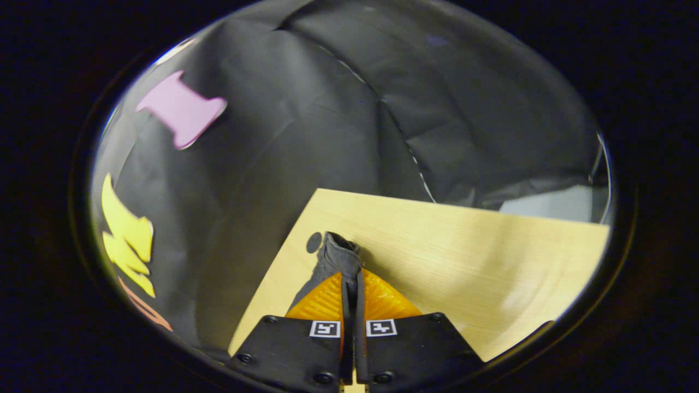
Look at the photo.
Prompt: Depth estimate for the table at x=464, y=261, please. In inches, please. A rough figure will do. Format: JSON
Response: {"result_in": 6}

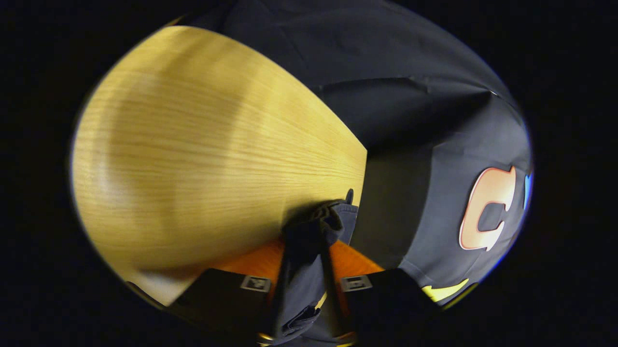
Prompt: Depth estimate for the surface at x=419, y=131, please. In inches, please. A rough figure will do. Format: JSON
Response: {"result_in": 13}

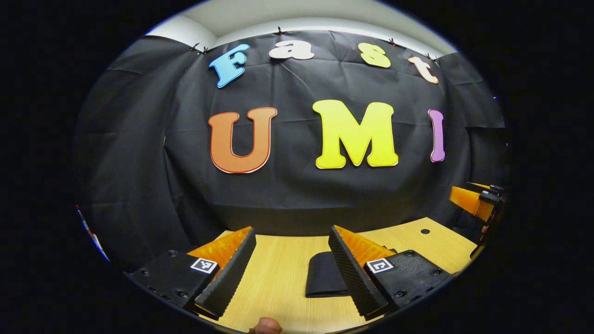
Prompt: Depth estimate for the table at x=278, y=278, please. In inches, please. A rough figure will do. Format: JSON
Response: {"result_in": 13}

